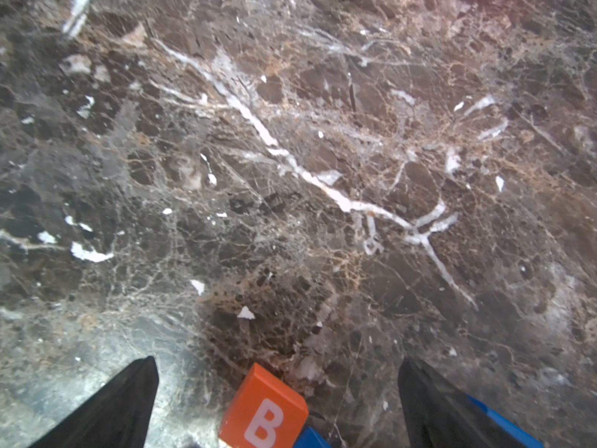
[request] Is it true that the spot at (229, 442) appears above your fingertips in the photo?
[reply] No
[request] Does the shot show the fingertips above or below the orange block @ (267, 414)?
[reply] Above
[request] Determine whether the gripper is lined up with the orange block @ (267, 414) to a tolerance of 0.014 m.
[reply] No
